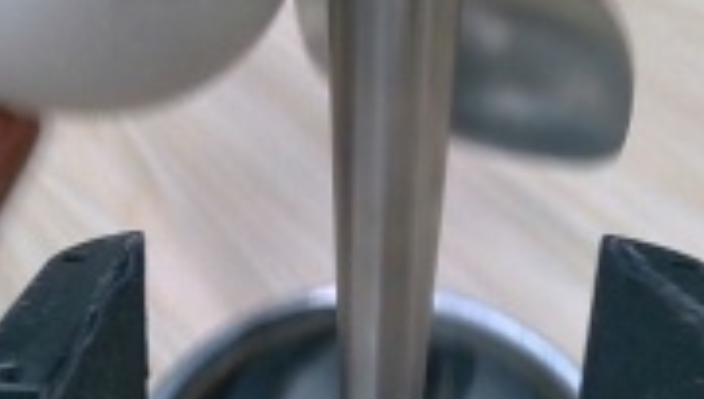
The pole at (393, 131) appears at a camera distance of 5.3 in.
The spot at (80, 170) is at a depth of 12.8 in.
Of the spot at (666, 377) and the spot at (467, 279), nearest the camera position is the spot at (666, 377).
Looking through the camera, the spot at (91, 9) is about 6.3 in away.
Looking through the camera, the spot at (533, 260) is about 11.6 in away.
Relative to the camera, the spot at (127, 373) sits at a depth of 3.5 in.
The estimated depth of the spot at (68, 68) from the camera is 6.7 in.
